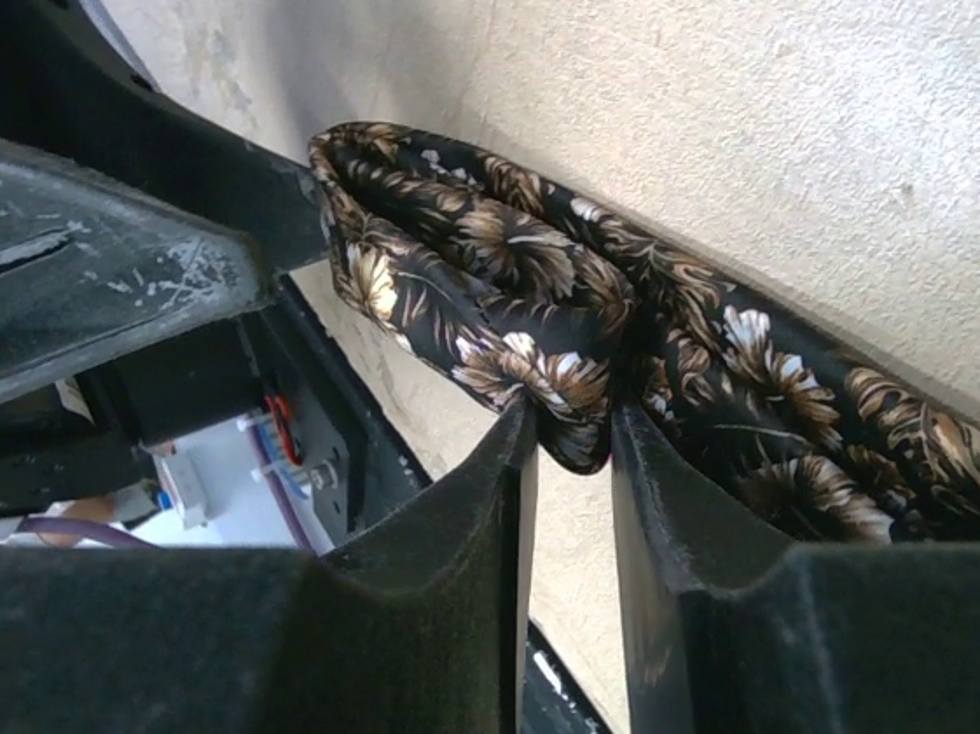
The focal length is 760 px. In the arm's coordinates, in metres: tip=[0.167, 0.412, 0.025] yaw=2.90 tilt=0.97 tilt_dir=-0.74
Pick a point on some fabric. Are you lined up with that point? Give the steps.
Fabric: pixel (554, 308)
Spot straight below the gripper: (629, 391)
Offset right in the picture ≈ 0.000 m
Offset up in the picture ≈ 0.025 m
Picture right, in the arm's axes = (cos(yaw), sin(yaw)) = (cos(2.90), sin(2.90)) = (-0.971, 0.239)
Picture up, in the arm's axes = (-sin(yaw), cos(yaw)) = (-0.239, -0.971)
Move = offset right × picture right + offset up × picture up = 0.000 × (-0.971, 0.239) + 0.025 × (-0.239, -0.971) = (-0.006, -0.024) m
New position = tip + move = (0.167, 0.412) + (-0.006, -0.024) = (0.161, 0.388) m
Length of the move = √((-0.006)² + (-0.024)²) = 0.025 m
Lined up (within 0.02 m)? 0.025 ≥ 0.02, so no
